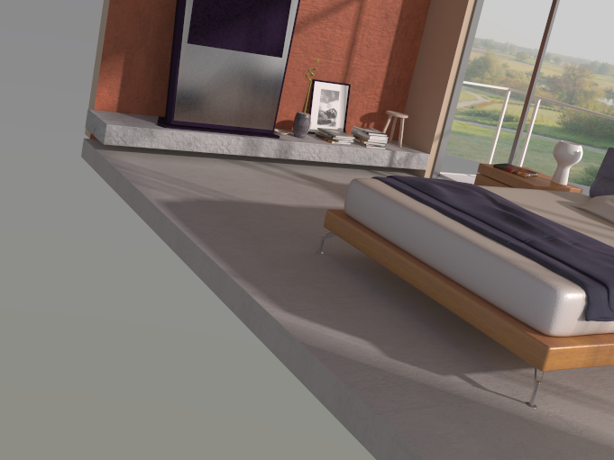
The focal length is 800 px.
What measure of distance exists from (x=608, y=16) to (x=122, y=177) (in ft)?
68.9

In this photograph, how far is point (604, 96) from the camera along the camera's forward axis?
24214 mm

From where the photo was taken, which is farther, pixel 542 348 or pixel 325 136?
pixel 325 136

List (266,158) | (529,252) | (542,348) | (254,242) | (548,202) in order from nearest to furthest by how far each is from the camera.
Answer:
1. (542,348)
2. (529,252)
3. (254,242)
4. (548,202)
5. (266,158)

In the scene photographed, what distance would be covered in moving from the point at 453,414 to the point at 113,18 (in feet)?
15.9

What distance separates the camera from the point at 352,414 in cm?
360

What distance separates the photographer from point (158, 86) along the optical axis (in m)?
7.34

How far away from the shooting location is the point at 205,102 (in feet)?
23.3

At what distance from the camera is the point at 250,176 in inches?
278

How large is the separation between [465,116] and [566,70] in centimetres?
321

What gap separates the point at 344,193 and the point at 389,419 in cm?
394

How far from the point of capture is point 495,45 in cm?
2428

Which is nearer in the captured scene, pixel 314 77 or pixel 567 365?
pixel 567 365

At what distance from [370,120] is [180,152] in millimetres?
2320

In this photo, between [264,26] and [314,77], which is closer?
[264,26]

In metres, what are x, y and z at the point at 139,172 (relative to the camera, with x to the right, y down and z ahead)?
(-1.36, -0.47, 6.41)

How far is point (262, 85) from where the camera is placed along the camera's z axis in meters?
7.37

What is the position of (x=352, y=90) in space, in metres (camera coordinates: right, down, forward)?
(0.49, -1.48, 8.45)

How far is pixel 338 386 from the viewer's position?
12.1 ft

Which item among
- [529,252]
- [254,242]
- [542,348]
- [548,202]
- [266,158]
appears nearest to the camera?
[542,348]

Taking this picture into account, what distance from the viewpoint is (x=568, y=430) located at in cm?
370

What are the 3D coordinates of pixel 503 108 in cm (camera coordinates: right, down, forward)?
(215, -134, 884)

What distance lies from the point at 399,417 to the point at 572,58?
22706 millimetres
